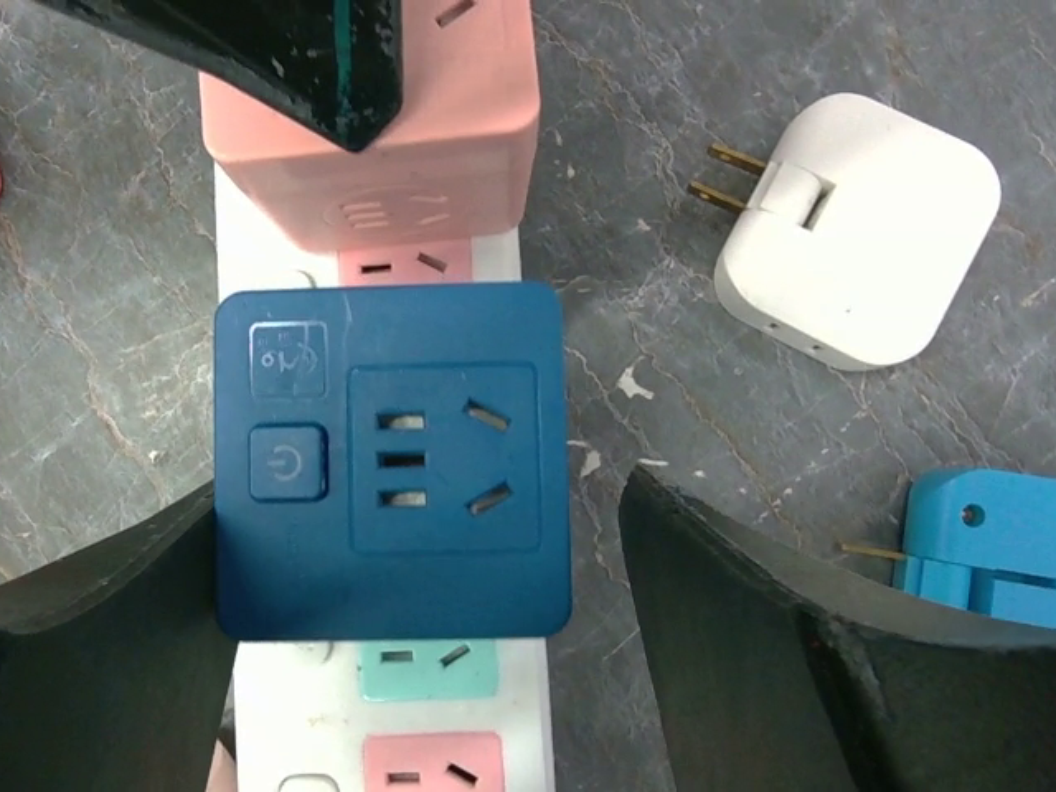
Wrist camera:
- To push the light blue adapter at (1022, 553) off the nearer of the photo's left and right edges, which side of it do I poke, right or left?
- left
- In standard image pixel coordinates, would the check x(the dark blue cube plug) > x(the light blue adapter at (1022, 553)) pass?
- no
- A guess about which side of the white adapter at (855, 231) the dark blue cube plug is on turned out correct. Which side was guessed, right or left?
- left
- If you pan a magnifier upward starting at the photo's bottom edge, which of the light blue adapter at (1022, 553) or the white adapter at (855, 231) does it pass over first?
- the light blue adapter
